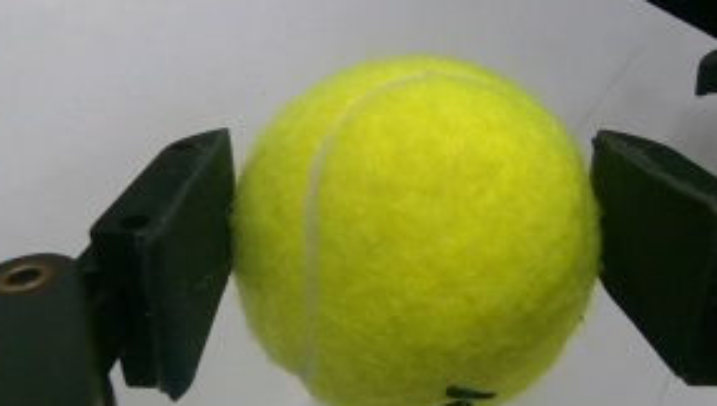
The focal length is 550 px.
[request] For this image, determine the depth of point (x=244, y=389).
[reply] The depth is 0.191 metres.
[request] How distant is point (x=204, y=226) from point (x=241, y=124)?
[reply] That's roughly 0.177 metres.
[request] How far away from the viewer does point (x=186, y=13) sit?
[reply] It's 0.299 metres away.
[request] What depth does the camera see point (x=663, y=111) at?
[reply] The camera is 0.334 metres from point (x=663, y=111).
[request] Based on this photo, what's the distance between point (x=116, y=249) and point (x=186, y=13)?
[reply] 0.256 metres or so.
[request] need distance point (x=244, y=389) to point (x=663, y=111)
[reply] Around 0.298 metres.
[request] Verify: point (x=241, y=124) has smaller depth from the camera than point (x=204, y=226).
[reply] No.
